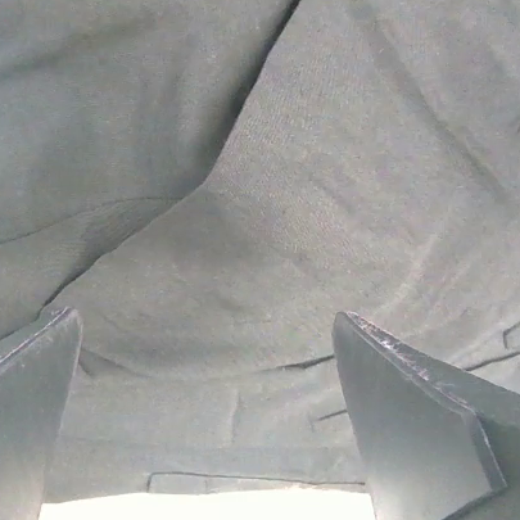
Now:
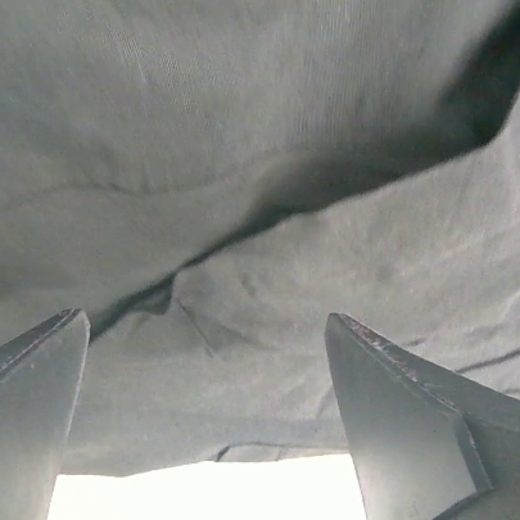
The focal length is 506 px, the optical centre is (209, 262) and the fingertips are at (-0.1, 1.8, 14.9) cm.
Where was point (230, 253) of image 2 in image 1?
[71, 293]
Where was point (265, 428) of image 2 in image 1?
[179, 457]
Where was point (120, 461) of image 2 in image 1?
[50, 488]
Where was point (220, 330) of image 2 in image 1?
[98, 362]
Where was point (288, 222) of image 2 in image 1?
[100, 264]
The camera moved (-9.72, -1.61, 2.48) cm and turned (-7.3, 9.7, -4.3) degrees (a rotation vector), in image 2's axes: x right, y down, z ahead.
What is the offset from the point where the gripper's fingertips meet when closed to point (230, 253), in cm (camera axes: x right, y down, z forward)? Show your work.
Match in image 1: (71, 293)
Lens distortion: small
Corrected for the turn = (71, 293) rotated by (7.3, -9.7, 4.3) degrees = (-26, 214)
Shift in x = -26 - 230 = -256 px
Pixels from centre = -26 - 209 = -235 px
Depth = (focal length * move right - pixels from centre * move ahead) / shift = (506 * (-9.72) - (-235) * 2.48) / (-256) = (-4918.32 - (-582.8)) / (-256) = -4335.52 / (-256) = 16.9 cm
Right of the camera = (x - centre x) * depth / focal length = (230 - 209) * 16.9 / 506 = 0.7 cm
Down from the camera = (y - centre y) * depth / focal length = (253 - 262) * 16.9 / 506 = -0.3 cm
From the fingertips = (right, down, depth) - fingertips = (0.7, -0.3, 16.9) - (-0.1, 1.8, 14.9) = (0.8, -2.1, 2.0) cm
Would closing now pinch that exact spot? no
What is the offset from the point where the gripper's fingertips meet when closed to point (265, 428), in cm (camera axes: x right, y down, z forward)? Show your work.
Match in image 1: (179, 457)
Lens distortion: small
Corrected for the turn = (179, 457) rotated by (7.3, -9.7, 4.3) degrees = (82, 384)
Shift in x = 82 - 265 = -183 px
Pixels from centre = 82 - 209 = -127 px
Depth = (focal length * move right - pixels from centre * move ahead) / shift = (506 * (-9.72) - (-127) * 2.48) / (-183) = (-4918.32 - (-314.96)) / (-183) = -4603.36 / (-183) = 25.2 cm
Right of the camera = (x - centre x) * depth / focal length = (265 - 209) * 25.2 / 506 = 2.8 cm
Down from the camera = (y - centre y) * depth / focal length = (428 - 262) * 25.2 / 506 = 8.3 cm
From the fingertips = (right, down, depth) - fingertips = (2.8, 8.3, 25.2) - (-0.1, 1.8, 14.9) = (2.9, 6.5, 10.3) cm
Would closing now pinch that exact spot? no
